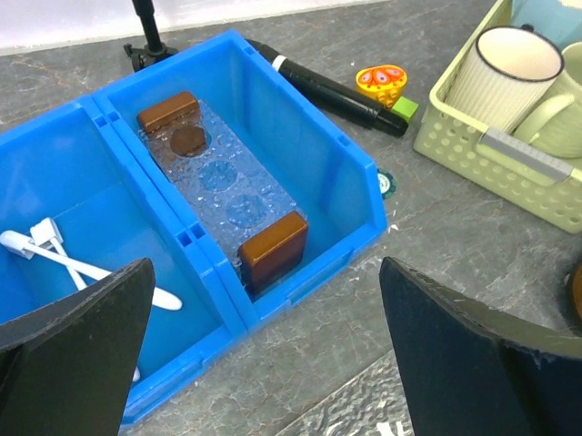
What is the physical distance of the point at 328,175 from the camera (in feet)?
1.185

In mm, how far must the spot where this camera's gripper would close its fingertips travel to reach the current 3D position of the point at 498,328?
84

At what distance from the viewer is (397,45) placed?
0.556 metres

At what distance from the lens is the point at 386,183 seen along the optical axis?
0.438 meters

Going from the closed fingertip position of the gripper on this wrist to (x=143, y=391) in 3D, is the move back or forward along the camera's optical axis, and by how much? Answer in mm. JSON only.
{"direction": "forward", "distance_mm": 123}

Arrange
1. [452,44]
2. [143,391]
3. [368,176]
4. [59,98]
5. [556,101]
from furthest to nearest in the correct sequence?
1. [452,44]
2. [59,98]
3. [556,101]
4. [368,176]
5. [143,391]

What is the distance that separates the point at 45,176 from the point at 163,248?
0.124m

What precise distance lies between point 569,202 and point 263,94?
31.4 centimetres

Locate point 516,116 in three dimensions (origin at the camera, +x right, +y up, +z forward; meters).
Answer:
(0.242, 0.109, 0.433)

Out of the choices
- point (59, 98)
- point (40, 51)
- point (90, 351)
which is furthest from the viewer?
point (40, 51)

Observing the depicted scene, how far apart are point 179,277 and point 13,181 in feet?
0.549

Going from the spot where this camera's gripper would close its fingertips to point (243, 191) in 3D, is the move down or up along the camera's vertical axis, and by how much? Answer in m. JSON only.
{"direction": "up", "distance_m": 0.042}

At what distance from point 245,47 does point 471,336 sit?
13.90 inches

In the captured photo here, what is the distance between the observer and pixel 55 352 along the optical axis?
78 millimetres

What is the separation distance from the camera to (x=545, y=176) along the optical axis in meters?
0.383

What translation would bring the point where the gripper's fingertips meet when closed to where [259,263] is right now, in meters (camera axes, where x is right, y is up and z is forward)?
(-0.016, -0.017, 0.160)

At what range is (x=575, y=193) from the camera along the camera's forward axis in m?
0.378

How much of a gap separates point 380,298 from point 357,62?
32.9 cm

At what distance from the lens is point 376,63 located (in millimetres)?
537

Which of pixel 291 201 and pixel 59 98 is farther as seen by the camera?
pixel 59 98

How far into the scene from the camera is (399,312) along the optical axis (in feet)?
0.424

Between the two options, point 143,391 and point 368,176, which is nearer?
point 143,391

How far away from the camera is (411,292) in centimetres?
11.8

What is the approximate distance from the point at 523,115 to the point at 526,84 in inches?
2.25

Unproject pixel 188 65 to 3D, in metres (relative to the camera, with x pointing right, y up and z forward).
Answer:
(-0.097, 0.143, 0.365)

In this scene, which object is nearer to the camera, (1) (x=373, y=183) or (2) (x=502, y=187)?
(1) (x=373, y=183)

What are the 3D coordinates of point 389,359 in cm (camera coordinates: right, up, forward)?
(8.6, -12.4, 34.9)
